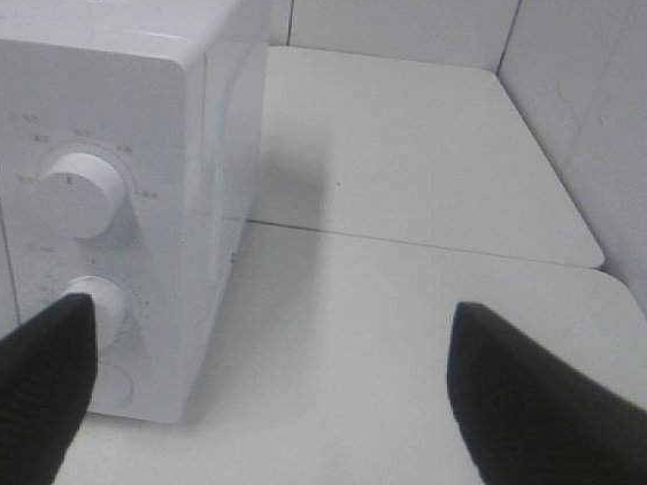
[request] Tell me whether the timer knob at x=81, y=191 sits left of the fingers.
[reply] Yes
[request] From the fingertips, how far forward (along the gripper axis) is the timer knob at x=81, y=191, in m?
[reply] 0.142 m
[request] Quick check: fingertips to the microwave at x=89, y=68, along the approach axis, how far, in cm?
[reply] 14.8 cm
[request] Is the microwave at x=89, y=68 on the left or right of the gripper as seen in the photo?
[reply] Left
